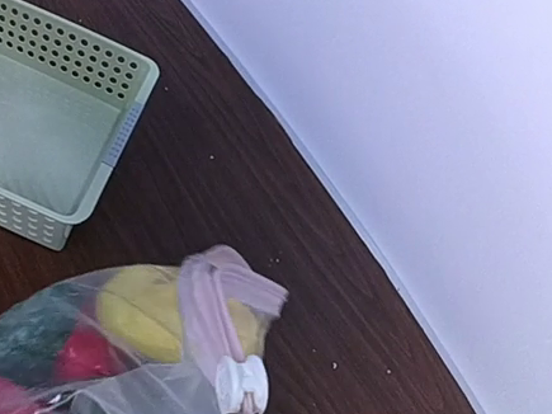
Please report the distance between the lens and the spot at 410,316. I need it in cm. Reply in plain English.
The depth of the spot at 410,316 is 56.0 cm.
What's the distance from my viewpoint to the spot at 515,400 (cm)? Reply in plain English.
In this image, the depth of the spot at 515,400 is roughly 53.0 cm.
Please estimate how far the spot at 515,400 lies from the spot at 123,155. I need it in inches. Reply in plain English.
A string stretched from the spot at 515,400 to the spot at 123,155 would measure 24.8 in.
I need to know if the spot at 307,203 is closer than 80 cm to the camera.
yes
